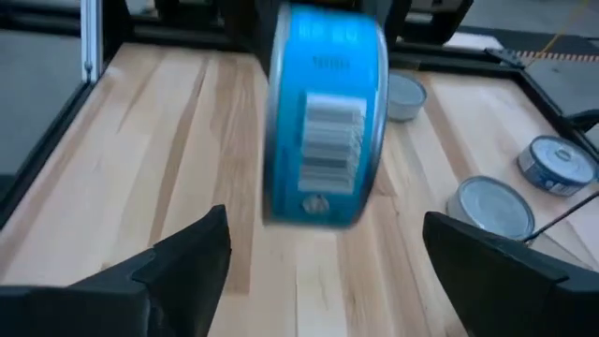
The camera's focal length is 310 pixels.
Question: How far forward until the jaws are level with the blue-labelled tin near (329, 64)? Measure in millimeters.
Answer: ~7 mm

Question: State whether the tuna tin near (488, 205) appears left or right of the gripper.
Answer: right

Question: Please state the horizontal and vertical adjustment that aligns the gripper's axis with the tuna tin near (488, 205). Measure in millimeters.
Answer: 198 mm to the right, then 102 mm down

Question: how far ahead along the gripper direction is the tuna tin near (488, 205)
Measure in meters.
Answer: ~0.212 m

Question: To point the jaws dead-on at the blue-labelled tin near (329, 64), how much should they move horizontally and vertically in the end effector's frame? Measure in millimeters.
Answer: 2 mm to the left, then 53 mm up

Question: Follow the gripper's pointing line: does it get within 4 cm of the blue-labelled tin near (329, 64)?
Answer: no

